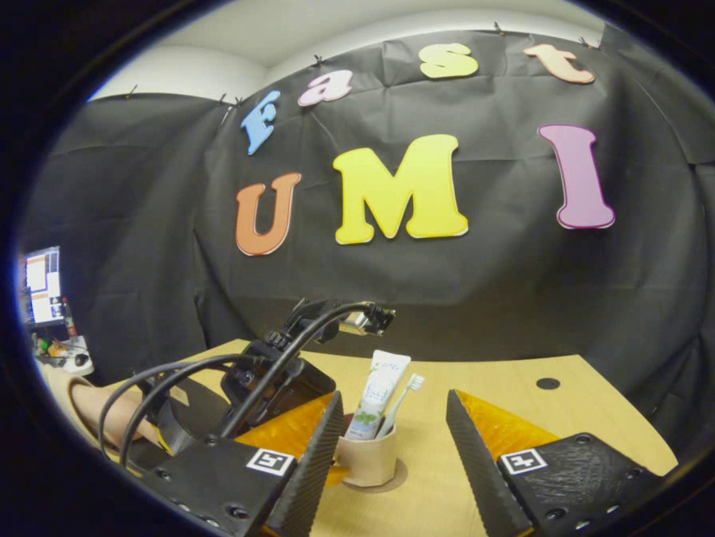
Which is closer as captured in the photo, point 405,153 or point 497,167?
point 497,167

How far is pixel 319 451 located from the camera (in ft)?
0.278

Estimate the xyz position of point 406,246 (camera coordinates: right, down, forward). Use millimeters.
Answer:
(115, -60, 601)

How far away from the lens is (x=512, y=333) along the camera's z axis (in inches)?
19.71

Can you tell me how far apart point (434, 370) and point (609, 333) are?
0.470 m

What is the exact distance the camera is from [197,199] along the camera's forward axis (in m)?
0.974

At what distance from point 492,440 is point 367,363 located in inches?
23.04

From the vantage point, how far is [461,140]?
0.532m

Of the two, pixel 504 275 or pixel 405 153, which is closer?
pixel 504 275

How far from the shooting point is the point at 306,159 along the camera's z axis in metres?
0.763

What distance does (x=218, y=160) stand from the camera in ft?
3.146

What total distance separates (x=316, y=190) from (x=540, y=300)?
68.7 centimetres

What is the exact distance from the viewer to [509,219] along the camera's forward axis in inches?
18.78

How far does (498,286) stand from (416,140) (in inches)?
18.40

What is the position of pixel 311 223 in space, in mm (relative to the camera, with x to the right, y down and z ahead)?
(-138, -149, 733)

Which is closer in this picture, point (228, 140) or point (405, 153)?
point (405, 153)

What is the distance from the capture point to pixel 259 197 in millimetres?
849

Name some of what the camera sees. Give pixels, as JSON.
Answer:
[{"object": "coaster", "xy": [398, 477]}, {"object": "lit monitor", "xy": [44, 286]}, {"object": "cup", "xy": [368, 458]}]
